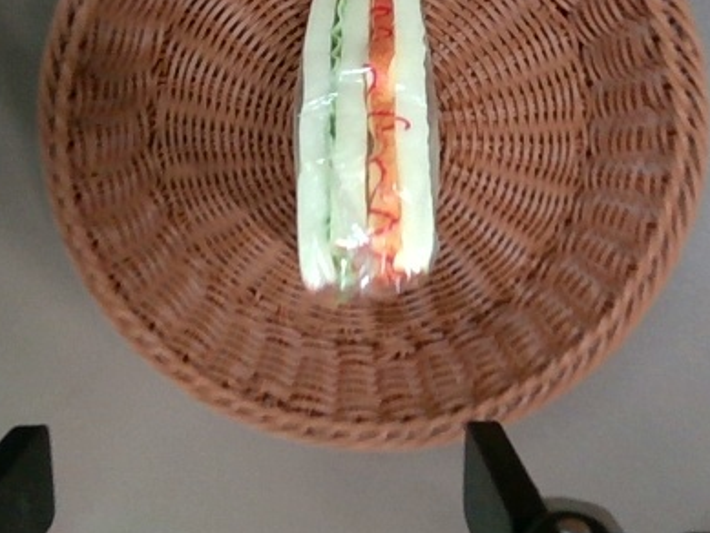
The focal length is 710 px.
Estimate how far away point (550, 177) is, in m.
0.35
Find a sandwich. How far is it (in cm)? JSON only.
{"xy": [364, 135], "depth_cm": 27.0}
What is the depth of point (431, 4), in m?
0.33
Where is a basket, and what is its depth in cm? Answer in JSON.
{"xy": [165, 117], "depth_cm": 35.4}
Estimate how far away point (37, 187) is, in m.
0.38
